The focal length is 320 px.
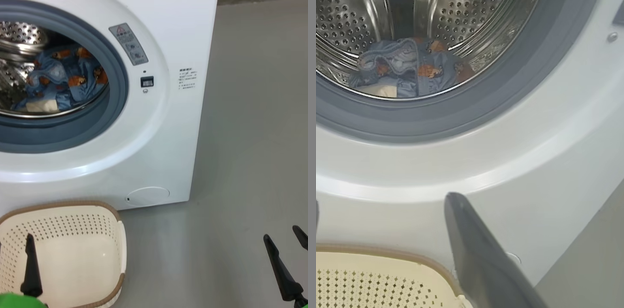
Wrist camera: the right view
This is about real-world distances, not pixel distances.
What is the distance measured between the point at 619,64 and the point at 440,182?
0.22 metres

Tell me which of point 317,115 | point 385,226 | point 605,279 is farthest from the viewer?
point 605,279

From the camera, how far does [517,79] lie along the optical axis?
1.079ft

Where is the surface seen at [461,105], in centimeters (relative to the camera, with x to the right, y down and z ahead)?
(-0.9, -5.0, 34.2)

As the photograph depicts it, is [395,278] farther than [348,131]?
Yes

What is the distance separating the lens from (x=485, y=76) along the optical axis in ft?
1.16

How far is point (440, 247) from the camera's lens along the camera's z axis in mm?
448

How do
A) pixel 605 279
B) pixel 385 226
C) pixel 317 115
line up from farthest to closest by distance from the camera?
pixel 605 279 → pixel 385 226 → pixel 317 115

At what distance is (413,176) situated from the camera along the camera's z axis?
0.38 meters

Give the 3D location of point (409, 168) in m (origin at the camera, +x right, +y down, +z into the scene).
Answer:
(-0.071, 0.018, 0.372)

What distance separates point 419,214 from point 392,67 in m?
0.22

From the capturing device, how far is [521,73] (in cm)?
32.7

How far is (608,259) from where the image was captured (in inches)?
28.03

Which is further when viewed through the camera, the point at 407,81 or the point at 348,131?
the point at 407,81

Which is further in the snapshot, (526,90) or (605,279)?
(605,279)

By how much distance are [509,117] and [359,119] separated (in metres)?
0.16

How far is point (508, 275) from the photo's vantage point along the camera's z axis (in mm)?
76

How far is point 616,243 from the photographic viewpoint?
75.6 centimetres

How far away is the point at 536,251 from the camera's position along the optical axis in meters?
0.50

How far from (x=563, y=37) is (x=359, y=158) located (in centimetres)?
23.8

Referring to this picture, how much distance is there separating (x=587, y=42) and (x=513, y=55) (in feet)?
0.22

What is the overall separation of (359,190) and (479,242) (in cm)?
31.4

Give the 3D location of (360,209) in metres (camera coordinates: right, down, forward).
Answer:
(-0.132, 0.069, 0.375)
